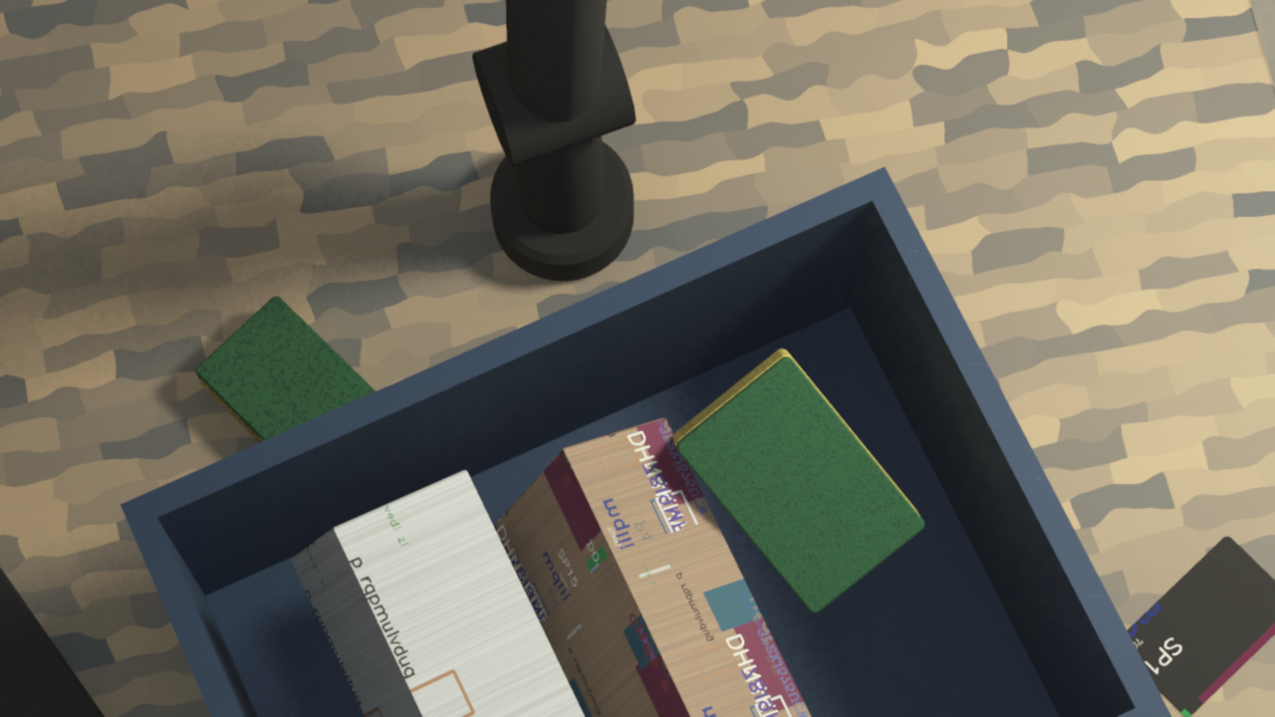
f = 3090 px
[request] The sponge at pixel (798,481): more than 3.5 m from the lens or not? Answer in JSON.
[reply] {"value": false}
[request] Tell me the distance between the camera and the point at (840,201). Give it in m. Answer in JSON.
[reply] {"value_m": 1.49}
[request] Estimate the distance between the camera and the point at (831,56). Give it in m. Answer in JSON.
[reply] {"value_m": 1.70}
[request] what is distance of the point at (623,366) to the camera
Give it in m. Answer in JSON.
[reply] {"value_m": 1.57}
